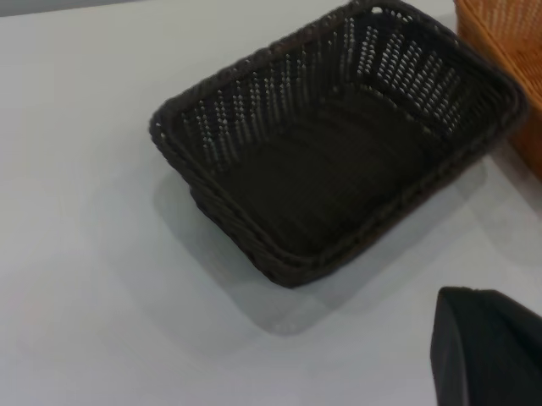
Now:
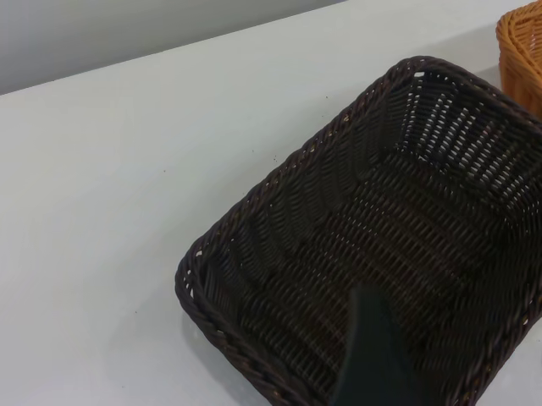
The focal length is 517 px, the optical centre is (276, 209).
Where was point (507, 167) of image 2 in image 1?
[446, 94]
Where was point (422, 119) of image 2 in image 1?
[378, 53]
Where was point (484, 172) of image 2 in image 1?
[428, 101]
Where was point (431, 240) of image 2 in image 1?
[377, 151]
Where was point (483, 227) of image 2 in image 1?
[423, 146]
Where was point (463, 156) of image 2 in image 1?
[411, 86]
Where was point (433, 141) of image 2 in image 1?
[387, 76]
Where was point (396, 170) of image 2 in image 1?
[354, 98]
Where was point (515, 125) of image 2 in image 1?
[452, 52]
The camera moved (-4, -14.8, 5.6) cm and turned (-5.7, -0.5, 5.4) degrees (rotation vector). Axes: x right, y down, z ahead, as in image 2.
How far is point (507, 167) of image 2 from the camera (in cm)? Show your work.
Same point in image 1: (446, 94)
Lens distortion: small
Without the rotation = (446, 94) rotated by (5.7, 0.5, -5.4) degrees = (442, 22)
Shift in y = 22 - 167 = -145 px
Pixels from centre = 22 - 209 = -187 px
Depth = (focal length * move down - pixels from centre * move ahead) / shift = (517 * (-14.8) - (-187) * 5.6) / (-145) = (-7651.6 - (-1047.2)) / (-145) = -6604.4 / (-145) = 45.5 cm
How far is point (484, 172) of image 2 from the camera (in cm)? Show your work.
Same point in image 1: (428, 101)
Lens distortion: small
Without the rotation = (428, 101) rotated by (5.7, 0.5, -5.4) degrees = (424, 31)
Shift in y = 31 - 172 = -141 px
Pixels from centre = 31 - 209 = -178 px
Depth = (focal length * move down - pixels from centre * move ahead) / shift = (517 * (-14.8) - (-178) * 5.6) / (-141) = (-7651.6 - (-996.8)) / (-141) = -6654.8 / (-141) = 47.2 cm
